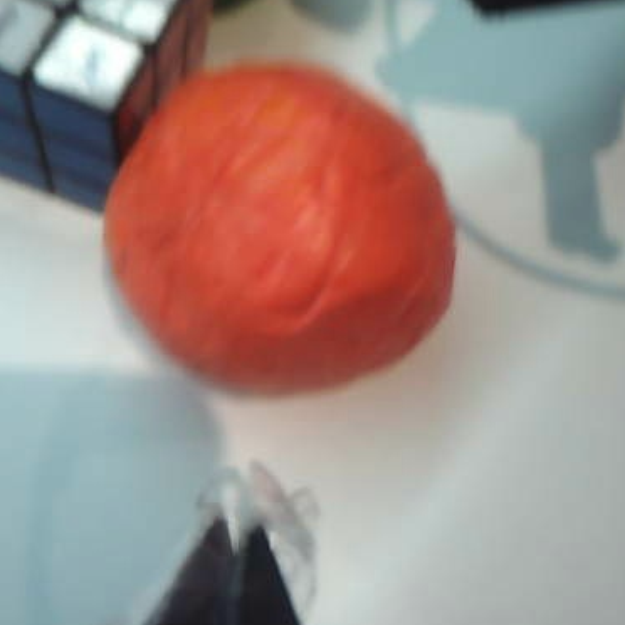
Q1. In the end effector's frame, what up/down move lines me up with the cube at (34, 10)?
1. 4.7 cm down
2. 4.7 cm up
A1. 2

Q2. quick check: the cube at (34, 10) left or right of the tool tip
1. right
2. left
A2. 2

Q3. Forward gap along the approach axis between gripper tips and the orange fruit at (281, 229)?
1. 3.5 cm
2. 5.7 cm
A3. 2

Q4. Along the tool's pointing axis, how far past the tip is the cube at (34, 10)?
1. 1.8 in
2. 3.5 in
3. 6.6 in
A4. 2

